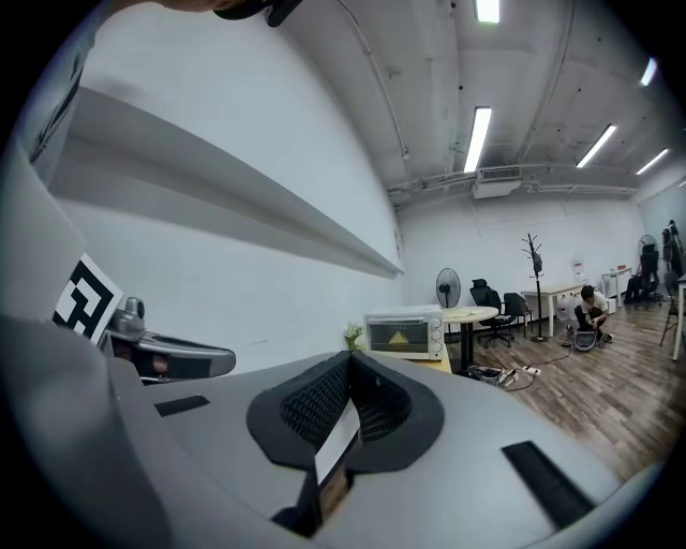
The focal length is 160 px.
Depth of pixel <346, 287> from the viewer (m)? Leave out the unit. 1.158
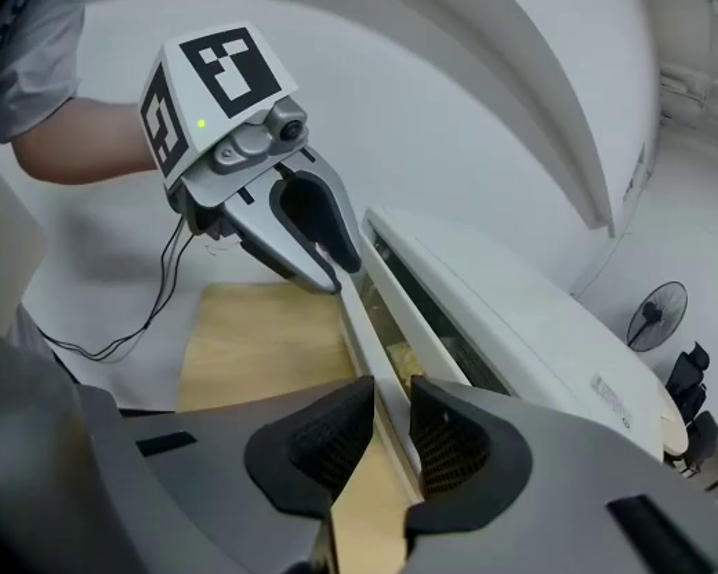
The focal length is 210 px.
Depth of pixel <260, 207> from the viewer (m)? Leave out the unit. 0.127
